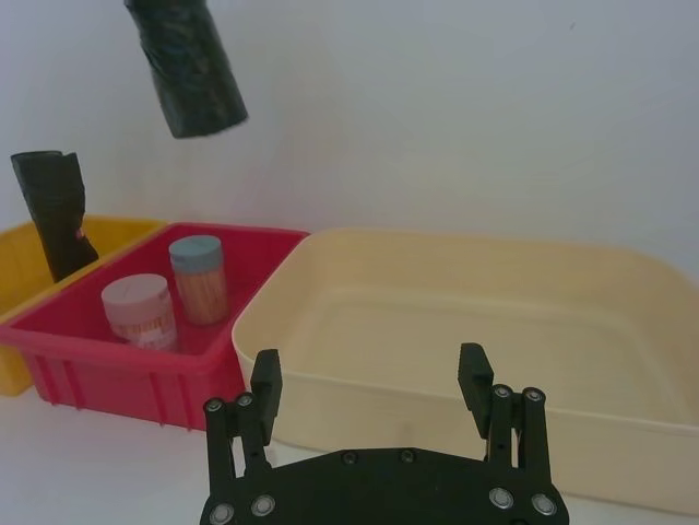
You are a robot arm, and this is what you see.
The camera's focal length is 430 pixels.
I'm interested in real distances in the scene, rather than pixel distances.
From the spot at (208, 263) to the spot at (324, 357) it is 14 cm.
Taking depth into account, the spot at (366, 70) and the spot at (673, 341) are 38 cm apart.
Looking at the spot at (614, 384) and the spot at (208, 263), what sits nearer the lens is the spot at (614, 384).
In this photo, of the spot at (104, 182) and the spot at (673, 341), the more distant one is the spot at (104, 182).
